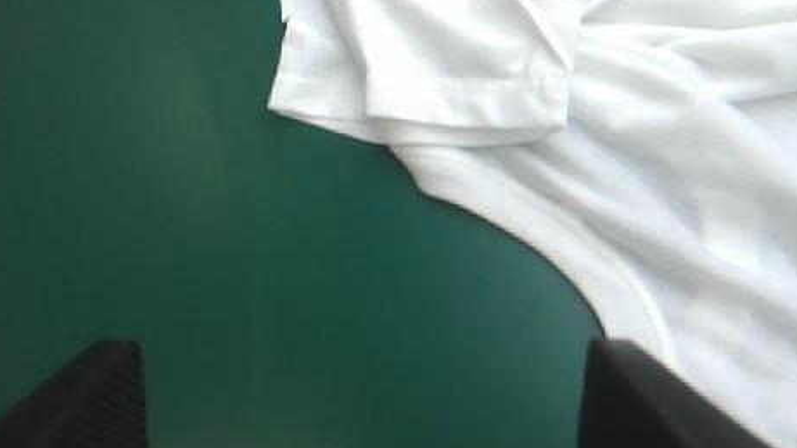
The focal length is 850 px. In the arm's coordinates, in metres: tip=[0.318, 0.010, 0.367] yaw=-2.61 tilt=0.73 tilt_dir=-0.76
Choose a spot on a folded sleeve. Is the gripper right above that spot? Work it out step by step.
Folded sleeve: pixel (419, 16)
Spot straight below the gripper: (526, 440)
Error right in the picture ~ -0.035 m
Error up in the picture ~ 0.213 m
Picture right, in the arm's axes = (cos(yaw), sin(yaw)) = (cos(-2.61), sin(-2.61)) = (-0.862, -0.507)
Picture up, in the arm's axes = (-sin(yaw), cos(yaw)) = (0.507, -0.862)
Move = error right * picture right + error up * picture up = -0.035 * (-0.862, -0.507) + 0.213 * (0.507, -0.862) = (0.138, -0.166) m
New position = tip + move = (0.318, 0.010) + (0.138, -0.166) = (0.456, -0.156) m
Distance to move = sqrt(0.138**2 + (-0.166)**2) = 0.216 m
Lined up (within 0.02 m)? 0.216 >= 0.02, so no
